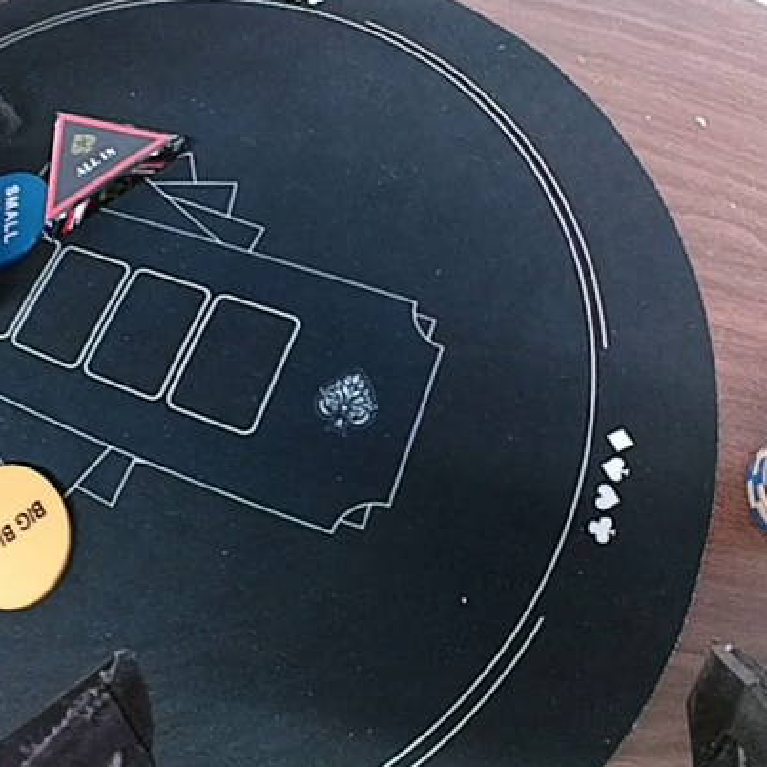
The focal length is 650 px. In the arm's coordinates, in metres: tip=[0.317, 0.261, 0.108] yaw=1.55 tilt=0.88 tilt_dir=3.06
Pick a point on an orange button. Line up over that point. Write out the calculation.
Orange button: pixel (10, 535)
Spot straight below the gripper: (408, 680)
Gap right in the image ≈ -0.132 m
Gap up in the image ≈ 0.036 m
Image right, in the arm's axes = (cos(yaw), sin(yaw)) = (cos(1.55), sin(1.55)) = (0.021, 1.000)
Image up, in the arm's axes = (-sin(yaw), cos(yaw)) = (-1.000, 0.021)
Move = gap right · image right + gap up · image up = -0.132 · (0.021, 1.000) + 0.036 · (-1.000, 0.021) = (-0.039, -0.131) m
Goal = tip + move = (0.317, 0.261) + (-0.039, -0.131) = (0.278, 0.130) m
Length of the move = √((-0.039)² + (-0.131)²) = 0.137 m
Lined up already (within 0.02 m)? 0.137 ≥ 0.02, so no
